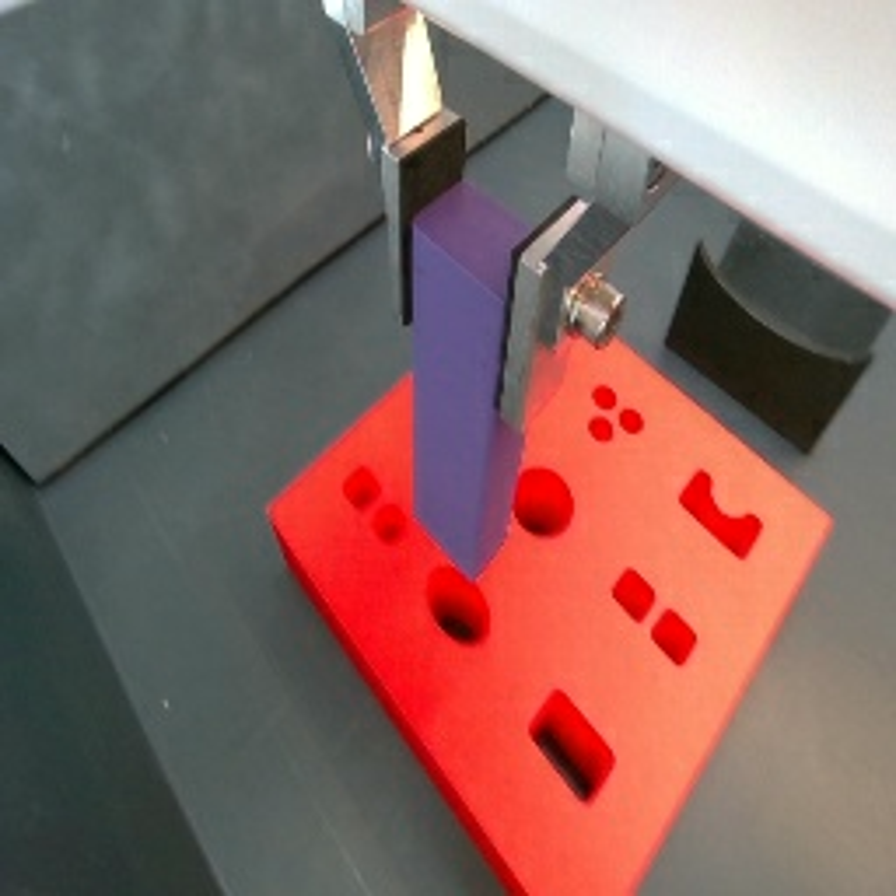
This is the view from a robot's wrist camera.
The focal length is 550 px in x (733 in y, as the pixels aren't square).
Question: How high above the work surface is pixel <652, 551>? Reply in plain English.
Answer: It's 4.9 centimetres up.

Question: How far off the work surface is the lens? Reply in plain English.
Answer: It's 31.5 centimetres up.

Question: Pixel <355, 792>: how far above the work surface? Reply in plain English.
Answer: Its height is 0.0 centimetres.

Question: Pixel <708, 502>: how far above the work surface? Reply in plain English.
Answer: Its height is 4.3 centimetres.

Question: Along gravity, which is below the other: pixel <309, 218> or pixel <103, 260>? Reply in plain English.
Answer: Pixel <309, 218> is lower.

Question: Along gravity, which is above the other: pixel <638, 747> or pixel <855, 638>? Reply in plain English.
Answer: It's pixel <638, 747>.

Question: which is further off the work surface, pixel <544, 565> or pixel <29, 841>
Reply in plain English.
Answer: It's pixel <29, 841>.

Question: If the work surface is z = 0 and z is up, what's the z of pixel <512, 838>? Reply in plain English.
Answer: It's 4.9 centimetres up.

